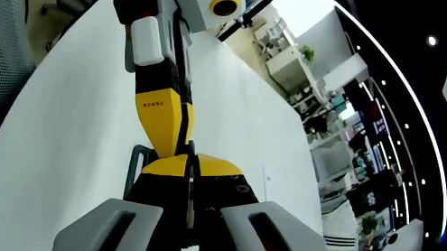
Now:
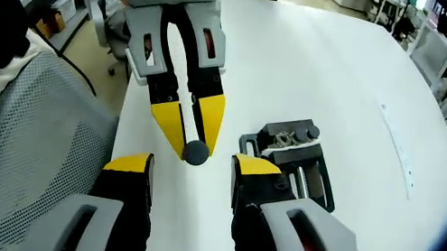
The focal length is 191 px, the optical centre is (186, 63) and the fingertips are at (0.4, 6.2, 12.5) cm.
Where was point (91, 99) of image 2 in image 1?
[23, 36]
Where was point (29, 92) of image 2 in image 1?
out of view
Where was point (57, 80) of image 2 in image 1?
out of view
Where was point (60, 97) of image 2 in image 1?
out of view
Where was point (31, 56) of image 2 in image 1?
out of view
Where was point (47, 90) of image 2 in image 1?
out of view
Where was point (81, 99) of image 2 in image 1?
[14, 31]
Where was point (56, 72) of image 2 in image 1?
out of view
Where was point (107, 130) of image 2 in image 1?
[19, 74]
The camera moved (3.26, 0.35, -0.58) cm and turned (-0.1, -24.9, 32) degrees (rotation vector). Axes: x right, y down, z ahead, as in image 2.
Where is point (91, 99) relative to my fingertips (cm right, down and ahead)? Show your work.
Same point in image 1: (23, 36)
Lens distortion: too large to triangulate
Depth by eye ≈ 25.3 cm
Right of the camera ≈ -14.0 cm
Down from the camera ≈ 5.3 cm
From the fingertips = (right, down, depth) - fingertips = (-14.0, 5.3, 25.3) - (0.4, 6.2, 12.5) = (-14.4, -0.9, 12.8) cm
Between the fingers? no
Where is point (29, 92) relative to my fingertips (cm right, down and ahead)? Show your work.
Same point in image 1: out of view, so can't triangulate
Depth by eye ≈ 17.2 cm
Right of the camera ≈ -19.1 cm
Down from the camera ≈ 3.5 cm
From the fingertips = (right, down, depth) - fingertips = (-19.1, 3.5, 17.2) - (0.4, 6.2, 12.5) = (-19.5, -2.7, 4.7) cm
Between the fingers? no
